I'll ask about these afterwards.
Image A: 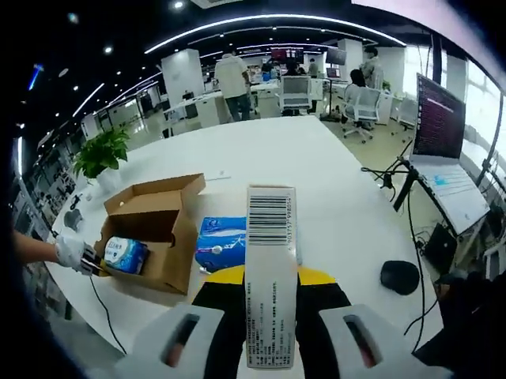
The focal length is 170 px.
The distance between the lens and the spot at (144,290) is 0.251 meters.
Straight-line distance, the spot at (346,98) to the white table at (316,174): 2.445 meters.
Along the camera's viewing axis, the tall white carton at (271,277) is 0.082 meters out.
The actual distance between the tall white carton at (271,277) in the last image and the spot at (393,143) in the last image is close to 3.263 meters.
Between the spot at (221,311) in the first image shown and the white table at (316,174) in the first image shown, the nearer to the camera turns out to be the spot at (221,311) in the first image shown.
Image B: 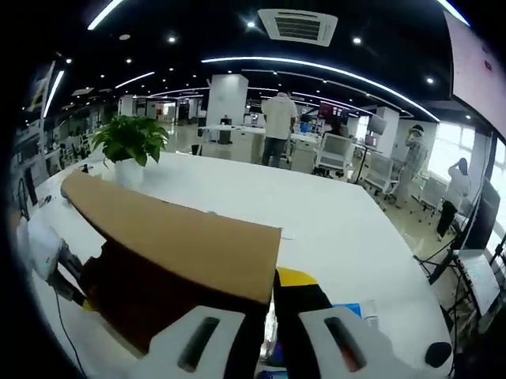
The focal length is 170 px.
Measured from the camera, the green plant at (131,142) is 0.460 meters away.
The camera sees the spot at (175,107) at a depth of 4.980 meters.
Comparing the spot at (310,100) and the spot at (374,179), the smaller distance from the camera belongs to the spot at (374,179).
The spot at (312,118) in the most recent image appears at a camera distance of 5.289 meters.
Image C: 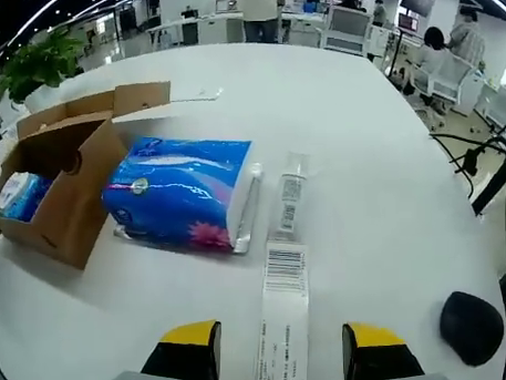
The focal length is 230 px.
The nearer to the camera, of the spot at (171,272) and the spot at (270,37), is the spot at (171,272).
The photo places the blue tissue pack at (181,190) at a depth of 0.183 meters.
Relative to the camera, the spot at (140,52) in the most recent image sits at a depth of 3.944 meters.
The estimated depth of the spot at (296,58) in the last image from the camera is 0.662 meters.
